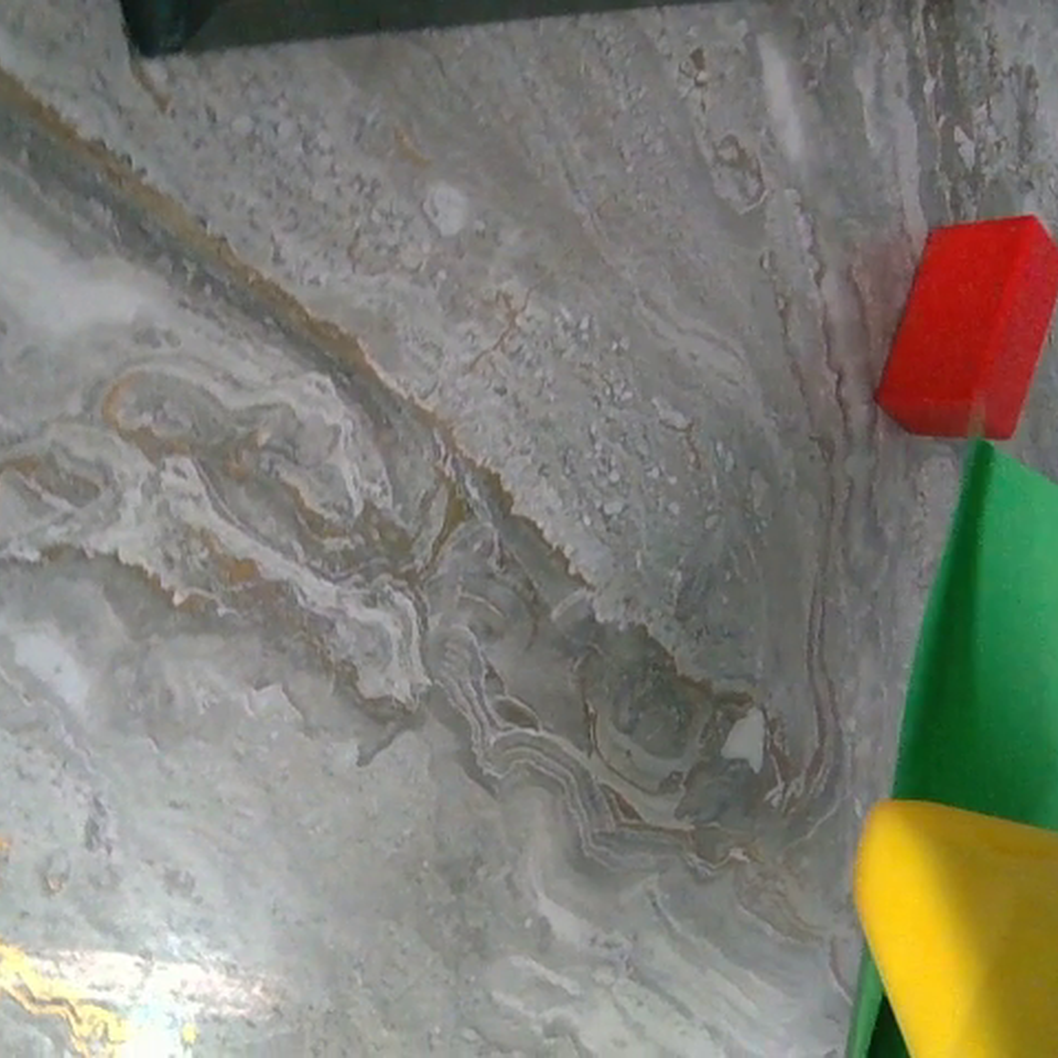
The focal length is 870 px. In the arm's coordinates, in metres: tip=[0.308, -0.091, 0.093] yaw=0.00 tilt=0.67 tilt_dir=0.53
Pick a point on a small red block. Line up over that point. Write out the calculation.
Small red block: pixel (970, 340)
Where the gripper would land: (173, 674)
Offset right in the picture ≈ 0.231 m
Offset up in the picture ≈ 0.069 m
Picture right, in the arm's axes = (cos(yaw), sin(yaw)) = (cos(0.00), sin(0.00)) = (1.000, 0.000)
Picture up, in the arm's axes = (-sin(yaw), cos(yaw)) = (0.000, 1.000)
Move = offset right × picture right + offset up × picture up = 0.231 × (1.000, 0.000) + 0.069 × (0.000, 1.000) = (0.231, 0.069) m
New position = tip + move = (0.308, -0.091) + (0.231, 0.069) = (0.539, -0.022) m
Length of the move = √(0.231² + 0.069²) = 0.241 m
Lined up before moving (within 0.02 m)? 0.241 ≥ 0.02, so no
